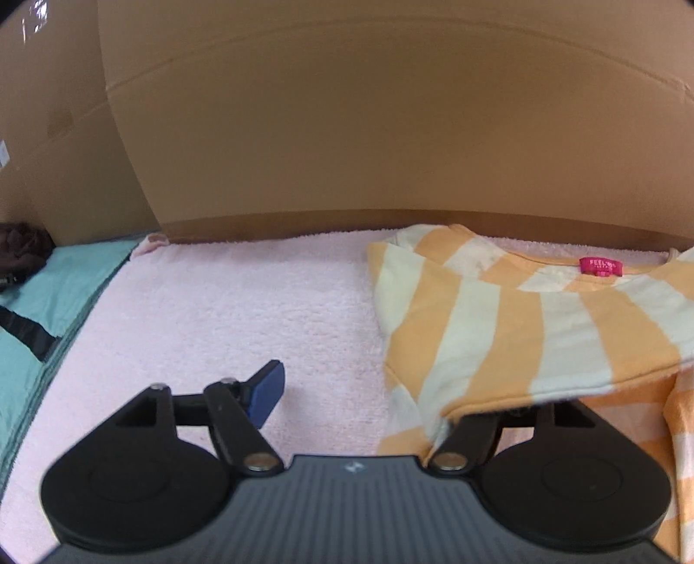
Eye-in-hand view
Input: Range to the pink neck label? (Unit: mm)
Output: 192 mm
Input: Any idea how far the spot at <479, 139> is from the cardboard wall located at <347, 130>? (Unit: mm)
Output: 90 mm
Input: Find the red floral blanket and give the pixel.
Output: I don't see the red floral blanket anywhere in the frame.
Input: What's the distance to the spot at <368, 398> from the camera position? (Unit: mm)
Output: 155 mm
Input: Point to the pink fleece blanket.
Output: <243, 321>
